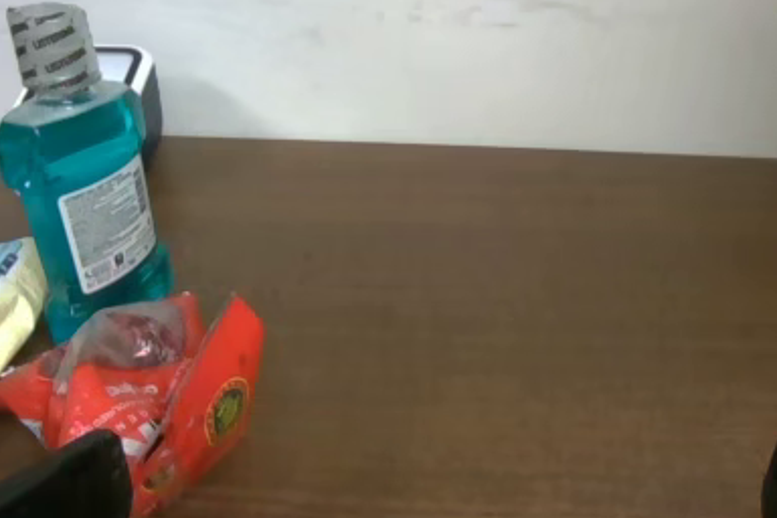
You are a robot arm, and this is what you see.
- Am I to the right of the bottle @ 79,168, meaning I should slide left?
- yes
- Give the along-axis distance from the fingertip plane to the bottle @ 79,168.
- roughly 0.217 m
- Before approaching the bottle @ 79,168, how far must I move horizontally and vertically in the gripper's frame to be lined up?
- left 0.172 m and down 0.032 m
